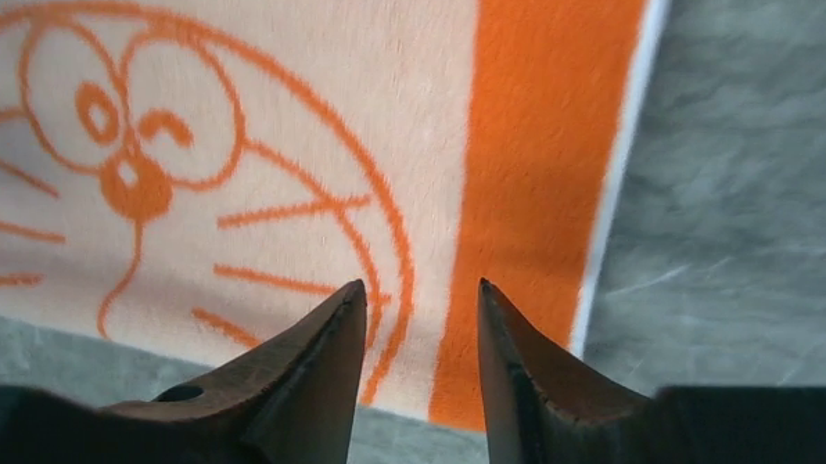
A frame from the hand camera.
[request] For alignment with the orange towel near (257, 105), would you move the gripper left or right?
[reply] Left!
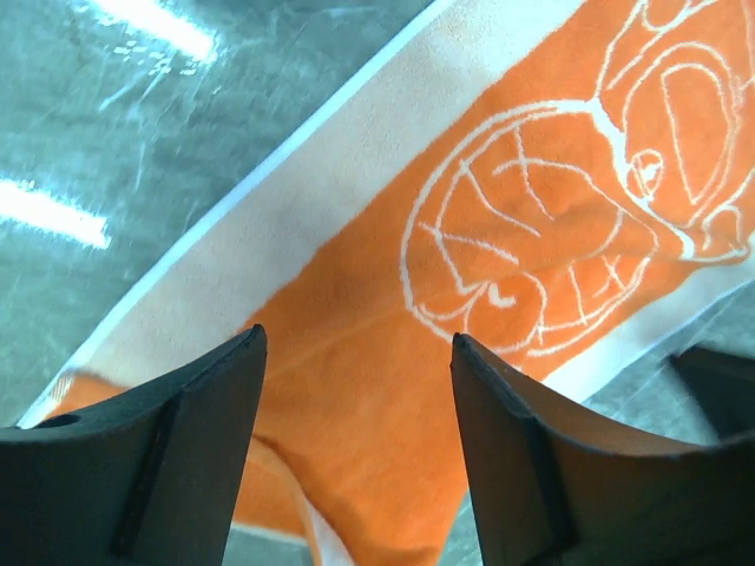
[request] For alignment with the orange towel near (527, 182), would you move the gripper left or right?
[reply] Right!
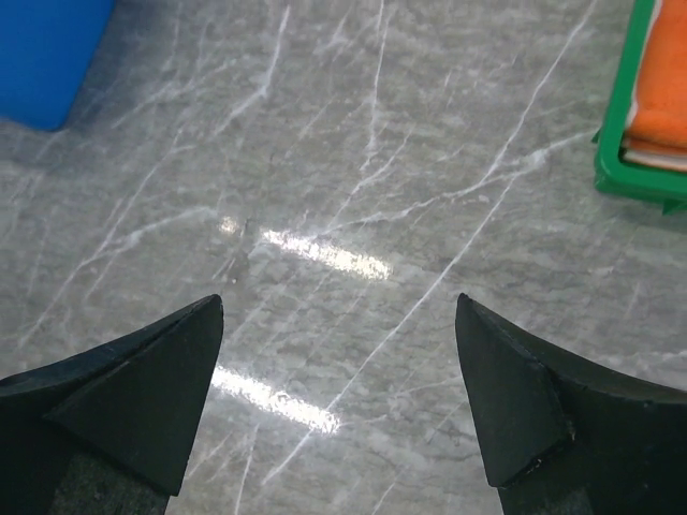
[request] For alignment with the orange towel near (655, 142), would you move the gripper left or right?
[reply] Right!
